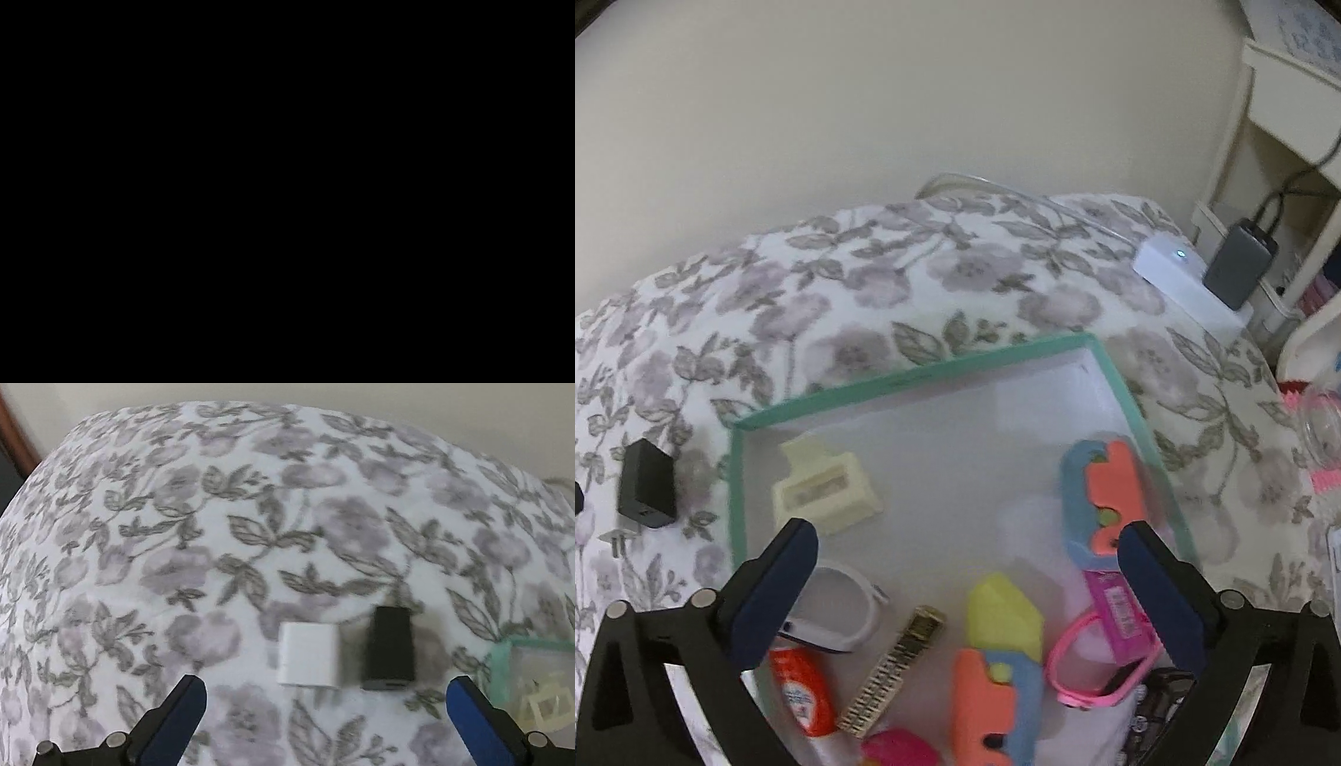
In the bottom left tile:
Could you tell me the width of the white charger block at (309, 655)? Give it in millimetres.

about 40 millimetres

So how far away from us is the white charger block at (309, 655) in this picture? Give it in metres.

about 0.181 metres

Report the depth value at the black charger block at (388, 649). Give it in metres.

about 0.170 metres

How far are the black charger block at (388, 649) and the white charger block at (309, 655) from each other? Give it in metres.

about 0.050 metres

